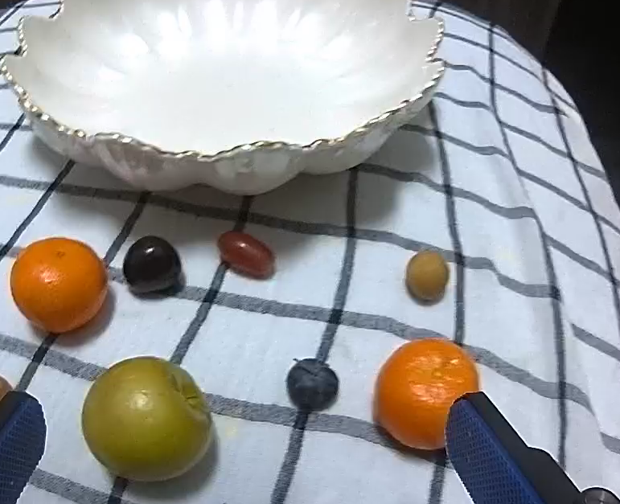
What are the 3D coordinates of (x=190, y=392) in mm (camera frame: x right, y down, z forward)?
(-41, 50, 165)

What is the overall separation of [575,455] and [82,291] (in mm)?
224

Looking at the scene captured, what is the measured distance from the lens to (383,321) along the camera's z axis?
0.23m

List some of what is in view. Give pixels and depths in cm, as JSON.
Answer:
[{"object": "small orange", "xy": [421, 391], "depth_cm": 17.6}, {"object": "empty white scalloped bowl", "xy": [229, 169], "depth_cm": 21.1}, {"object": "yellow-green round fruit", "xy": [148, 416], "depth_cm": 14.8}, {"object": "blueberry", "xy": [310, 382], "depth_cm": 19.6}]

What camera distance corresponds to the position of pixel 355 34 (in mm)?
349

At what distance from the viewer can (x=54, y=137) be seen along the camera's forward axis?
224 millimetres

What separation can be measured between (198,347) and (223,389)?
0.02 meters

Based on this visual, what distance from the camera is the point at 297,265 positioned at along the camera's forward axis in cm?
24.8

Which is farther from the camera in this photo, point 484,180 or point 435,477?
point 484,180

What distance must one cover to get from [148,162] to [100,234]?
66 mm

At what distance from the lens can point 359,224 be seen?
0.27 metres

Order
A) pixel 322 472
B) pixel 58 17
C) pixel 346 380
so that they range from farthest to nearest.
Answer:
1. pixel 58 17
2. pixel 346 380
3. pixel 322 472

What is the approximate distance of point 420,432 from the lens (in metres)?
0.17

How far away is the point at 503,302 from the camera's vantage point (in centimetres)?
23.9

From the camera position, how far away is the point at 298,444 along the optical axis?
189 millimetres

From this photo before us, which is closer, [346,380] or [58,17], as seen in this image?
[346,380]

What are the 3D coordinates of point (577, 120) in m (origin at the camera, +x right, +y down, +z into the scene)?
(0.220, -0.104, 0.351)

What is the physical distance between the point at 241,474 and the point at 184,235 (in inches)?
5.07
